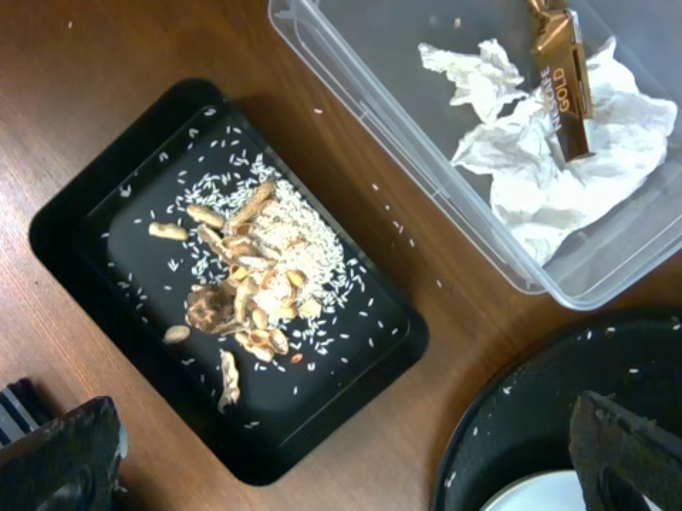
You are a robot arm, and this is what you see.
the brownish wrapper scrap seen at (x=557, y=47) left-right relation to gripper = Right.
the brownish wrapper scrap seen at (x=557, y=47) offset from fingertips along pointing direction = 297 mm.
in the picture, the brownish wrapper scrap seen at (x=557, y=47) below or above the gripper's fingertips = Above.
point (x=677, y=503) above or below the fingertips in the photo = Below.
